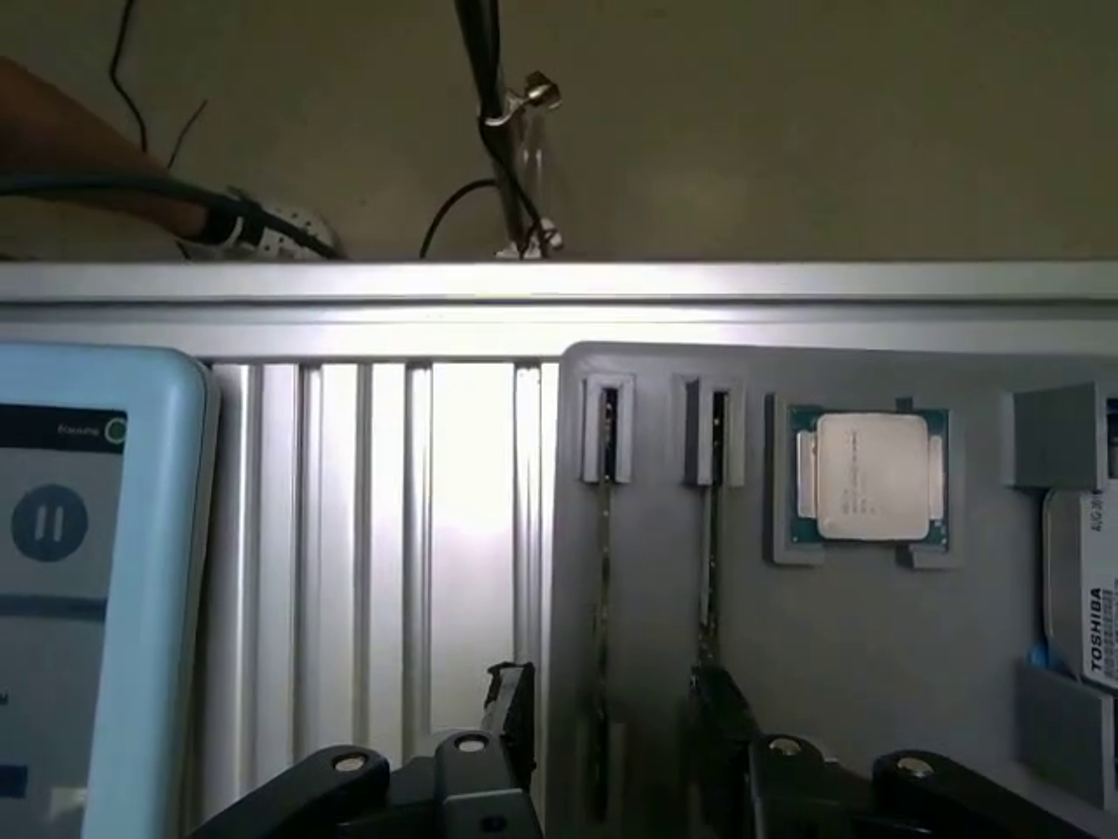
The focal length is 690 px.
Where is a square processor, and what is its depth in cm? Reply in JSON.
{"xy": [870, 471], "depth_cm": 22.8}
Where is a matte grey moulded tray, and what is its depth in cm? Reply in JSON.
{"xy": [867, 647], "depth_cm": 23.7}
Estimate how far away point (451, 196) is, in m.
1.132
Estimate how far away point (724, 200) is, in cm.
112.5
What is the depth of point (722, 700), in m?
0.131
